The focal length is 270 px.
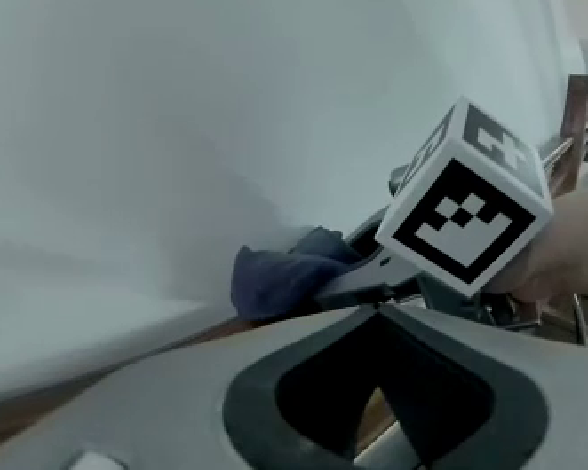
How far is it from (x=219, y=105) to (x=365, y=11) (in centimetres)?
20.8

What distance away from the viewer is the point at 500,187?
0.089 m

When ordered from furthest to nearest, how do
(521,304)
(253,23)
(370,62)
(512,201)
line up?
(370,62)
(253,23)
(521,304)
(512,201)

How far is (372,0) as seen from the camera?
9.37 inches

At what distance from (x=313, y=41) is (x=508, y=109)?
62.0 cm

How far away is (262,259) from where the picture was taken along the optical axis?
0.768 feet

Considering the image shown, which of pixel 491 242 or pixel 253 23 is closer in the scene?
pixel 491 242

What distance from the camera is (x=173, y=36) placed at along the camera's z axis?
0.602 feet

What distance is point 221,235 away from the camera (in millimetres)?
265

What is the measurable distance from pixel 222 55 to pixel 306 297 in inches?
8.56

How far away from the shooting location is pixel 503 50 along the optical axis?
0.412 meters

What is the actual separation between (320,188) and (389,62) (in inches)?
7.56

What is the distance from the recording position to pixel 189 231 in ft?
0.818

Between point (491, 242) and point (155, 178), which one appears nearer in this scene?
point (491, 242)

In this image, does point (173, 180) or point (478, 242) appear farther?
point (173, 180)

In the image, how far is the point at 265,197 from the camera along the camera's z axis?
0.896 feet

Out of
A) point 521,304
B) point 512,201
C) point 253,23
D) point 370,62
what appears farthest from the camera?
point 370,62

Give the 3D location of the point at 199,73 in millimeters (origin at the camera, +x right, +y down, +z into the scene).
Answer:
(-86, -129, 205)

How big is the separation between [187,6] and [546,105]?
124.5 centimetres

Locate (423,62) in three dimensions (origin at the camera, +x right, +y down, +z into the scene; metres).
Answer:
(0.181, -0.257, 0.311)

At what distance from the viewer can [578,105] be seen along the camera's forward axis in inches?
31.66

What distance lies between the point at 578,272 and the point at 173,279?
31.6cm

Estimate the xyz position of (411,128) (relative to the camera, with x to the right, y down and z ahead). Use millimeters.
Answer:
(165, -154, 340)
